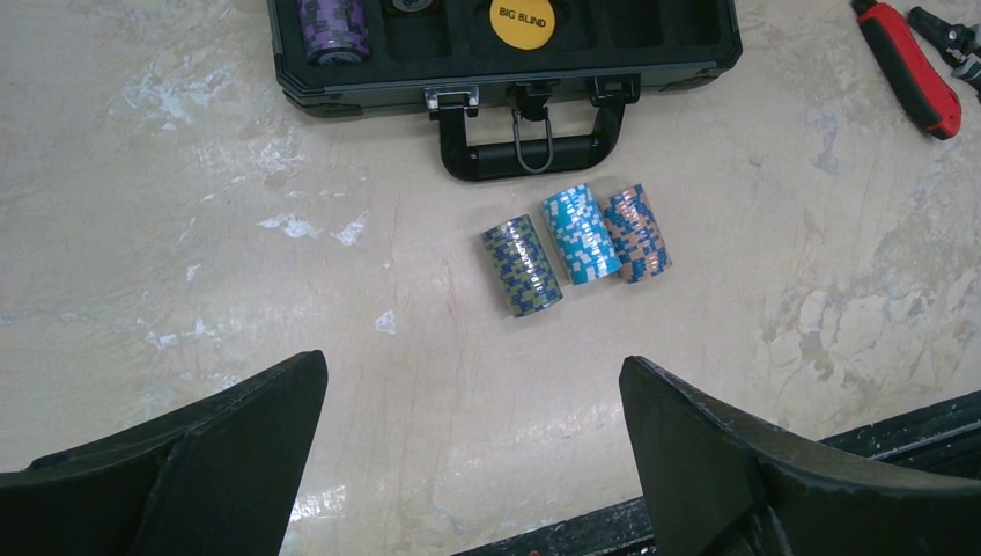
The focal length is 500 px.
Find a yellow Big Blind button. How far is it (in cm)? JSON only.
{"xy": [529, 26], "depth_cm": 35.5}
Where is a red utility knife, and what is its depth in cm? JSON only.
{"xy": [928, 99], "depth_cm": 45.9}
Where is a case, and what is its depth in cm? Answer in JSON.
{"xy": [628, 46], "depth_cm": 37.7}
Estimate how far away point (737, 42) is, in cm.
37.5
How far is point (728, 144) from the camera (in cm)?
43.3
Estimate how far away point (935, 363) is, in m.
0.480
